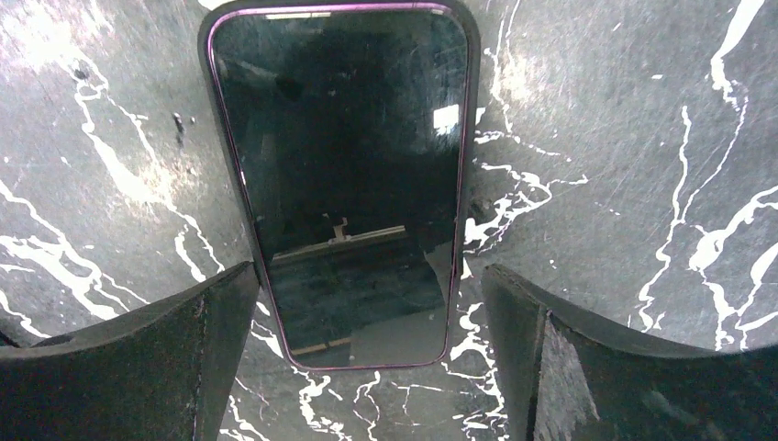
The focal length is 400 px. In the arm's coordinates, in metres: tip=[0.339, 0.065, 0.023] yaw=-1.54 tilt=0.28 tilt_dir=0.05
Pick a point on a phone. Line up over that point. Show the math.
Phone: pixel (344, 77)
Spot straight below the gripper: (368, 271)
Offset right in the picture ≈ -0.004 m
Offset up in the picture ≈ 0.071 m
Picture right, in the arm's axes = (cos(yaw), sin(yaw)) = (cos(-1.54), sin(-1.54)) = (0.031, -1.000)
Picture up, in the arm's axes = (-sin(yaw), cos(yaw)) = (1.000, 0.031)
Move = offset right × picture right + offset up × picture up = -0.004 × (0.031, -1.000) + 0.071 × (1.000, 0.031) = (0.071, 0.006) m
Goal = tip + move = (0.339, 0.065) + (0.071, 0.006) = (0.410, 0.071) m
Distance to move = √(0.071² + 0.006²) = 0.071 m
Lined up before moving (within 0.02 m)? 0.071 ≥ 0.02, so no
